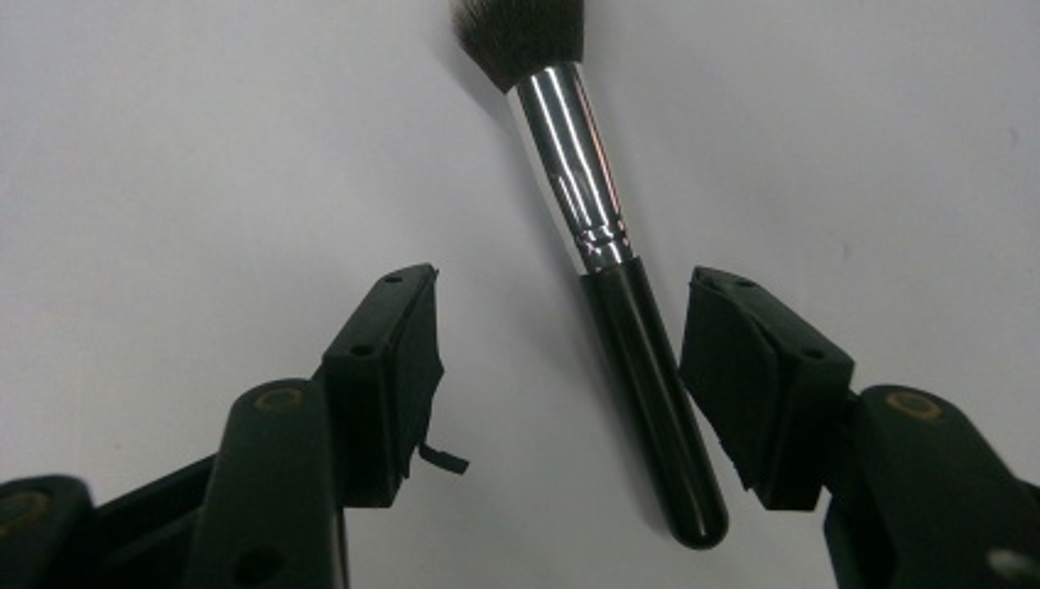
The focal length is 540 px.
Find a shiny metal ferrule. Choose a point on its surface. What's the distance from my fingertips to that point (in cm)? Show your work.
Where the fingertips would meet: at (561, 325), depth ~ 11.2 cm
Shiny metal ferrule: at (548, 96), depth ~ 12.7 cm
Forward = object depth - fingertip depth = 12.7 - 11.2 = 1.5 cm
Right of the fingertips ~ -0.2 cm
Down from the fingertips ~ -5.4 cm
Total distance = sqrt(forward**2 + right**2 + down**2) = sqrt(1.5**2 + (-0.2)**2 + (-5.4)**2) = 5.6 cm
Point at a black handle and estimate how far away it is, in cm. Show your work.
Location: (634, 337)
Edge pixels: (609, 268), (707, 546)
Size in pixels = sqrt((707 - 609)**2 + (546 - 268)**2) = 295 px
Actual size ~ 7.6 cm
Distance from the camera = focal length * actual size / size in pixels = 540 * 7.6 / 295 = 13.9 cm
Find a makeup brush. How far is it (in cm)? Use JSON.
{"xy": [521, 35], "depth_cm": 12.3}
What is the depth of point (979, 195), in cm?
14.7
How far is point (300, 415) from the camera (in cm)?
6.6
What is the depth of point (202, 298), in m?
0.151
